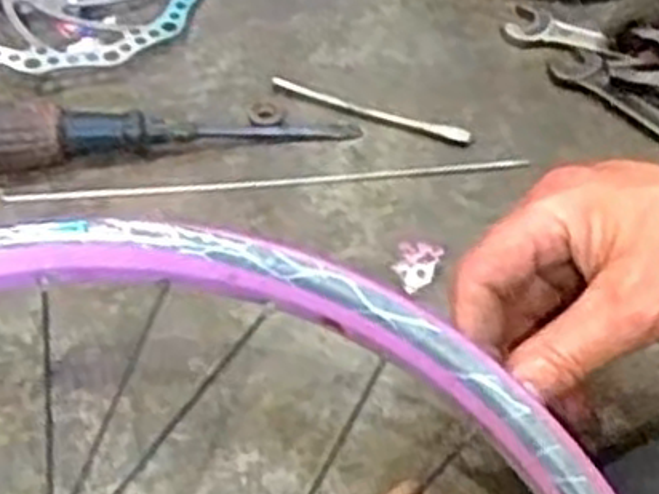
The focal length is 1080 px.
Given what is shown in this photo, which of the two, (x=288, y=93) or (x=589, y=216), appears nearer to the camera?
(x=589, y=216)

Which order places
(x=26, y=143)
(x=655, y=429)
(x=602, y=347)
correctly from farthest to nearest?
(x=26, y=143)
(x=655, y=429)
(x=602, y=347)

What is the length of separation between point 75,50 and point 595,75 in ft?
0.88

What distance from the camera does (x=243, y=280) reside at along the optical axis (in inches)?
15.63

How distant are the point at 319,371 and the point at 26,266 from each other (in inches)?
5.12

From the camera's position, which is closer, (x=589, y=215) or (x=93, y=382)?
(x=589, y=215)

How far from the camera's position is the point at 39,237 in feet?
1.33

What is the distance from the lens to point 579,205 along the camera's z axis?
37.2cm

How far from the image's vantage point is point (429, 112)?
21.75 inches

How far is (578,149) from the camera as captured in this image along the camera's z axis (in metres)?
0.54

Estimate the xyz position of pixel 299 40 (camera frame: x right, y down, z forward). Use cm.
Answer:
(-1.6, -11.1, 58.2)

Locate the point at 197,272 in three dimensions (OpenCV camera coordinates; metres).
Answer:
(-0.048, 0.009, 0.400)

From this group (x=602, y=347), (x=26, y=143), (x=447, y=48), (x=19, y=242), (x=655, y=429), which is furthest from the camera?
(x=447, y=48)

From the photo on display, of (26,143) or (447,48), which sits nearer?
(26,143)

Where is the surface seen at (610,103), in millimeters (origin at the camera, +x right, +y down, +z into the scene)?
(146, -75, 550)

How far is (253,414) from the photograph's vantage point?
454mm

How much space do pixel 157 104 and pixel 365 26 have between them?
0.12 m

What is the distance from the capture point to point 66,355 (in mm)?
470

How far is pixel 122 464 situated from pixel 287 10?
0.28 metres

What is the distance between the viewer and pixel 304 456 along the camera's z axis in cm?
44.1

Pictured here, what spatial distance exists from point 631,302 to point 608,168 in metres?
0.05

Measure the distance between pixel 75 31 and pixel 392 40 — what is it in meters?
0.17

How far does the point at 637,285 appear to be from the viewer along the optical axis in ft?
1.19
